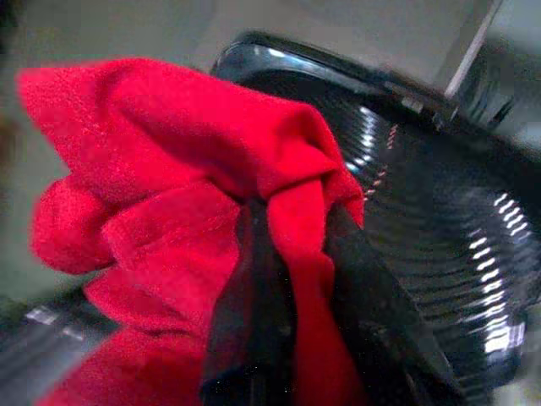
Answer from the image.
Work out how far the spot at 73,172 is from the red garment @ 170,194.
30 mm.
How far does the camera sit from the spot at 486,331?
371 mm.
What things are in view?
A red cloth, dark gripper jaws, a shiny black ridged object and a greyish surface.
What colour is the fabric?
Bright red.
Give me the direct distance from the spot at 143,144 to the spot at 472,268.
415 mm.
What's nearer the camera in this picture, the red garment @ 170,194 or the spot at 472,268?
The red garment @ 170,194.
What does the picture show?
A blurry close-up of dark gripper jaws holding a bunched-up red cloth, with a shiny black ridged object behind it.
